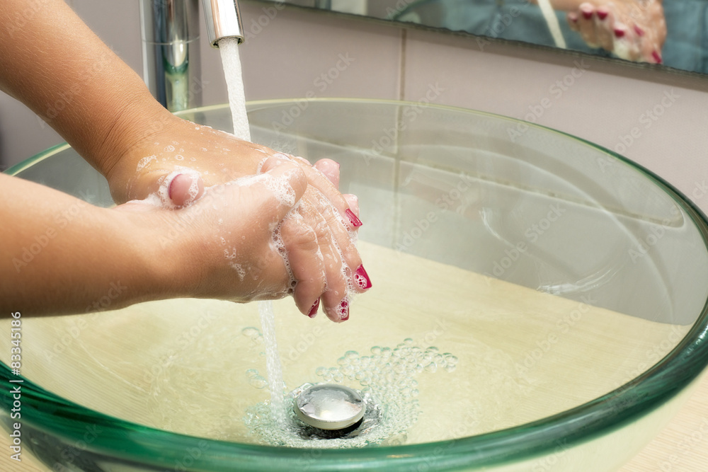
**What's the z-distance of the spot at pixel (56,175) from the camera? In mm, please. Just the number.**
1028

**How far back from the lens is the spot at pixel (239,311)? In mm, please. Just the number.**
1064

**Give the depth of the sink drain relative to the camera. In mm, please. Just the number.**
930

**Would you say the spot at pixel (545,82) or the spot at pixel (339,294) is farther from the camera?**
spot at pixel (545,82)

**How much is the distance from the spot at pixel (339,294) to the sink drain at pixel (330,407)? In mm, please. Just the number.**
122

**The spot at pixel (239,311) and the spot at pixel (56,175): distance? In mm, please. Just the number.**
219

